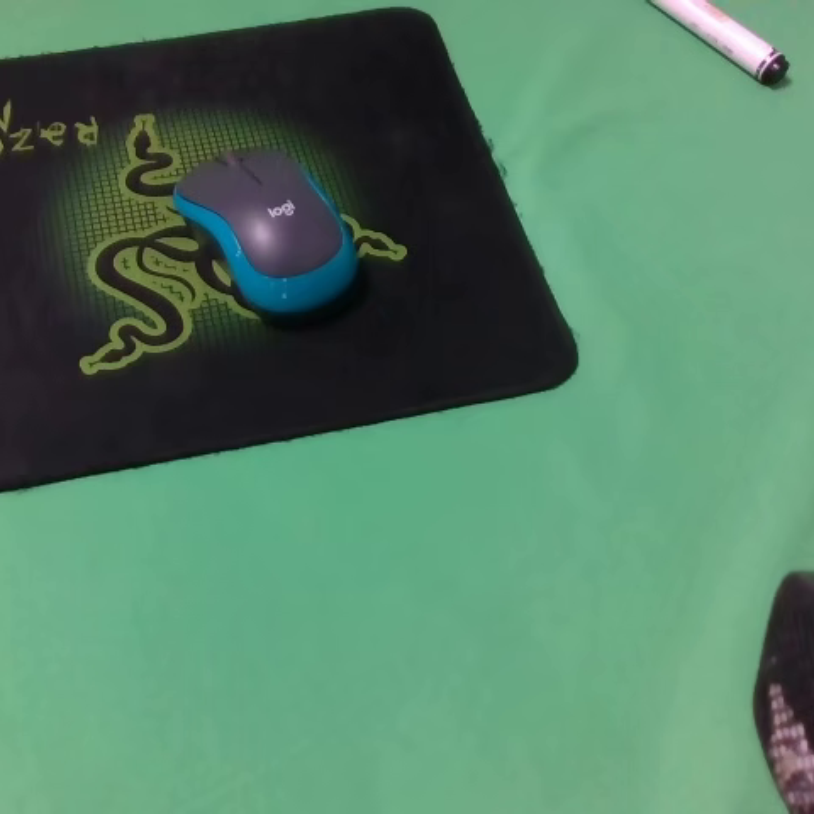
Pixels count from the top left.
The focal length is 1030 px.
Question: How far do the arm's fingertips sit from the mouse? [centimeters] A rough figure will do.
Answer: 31 cm.

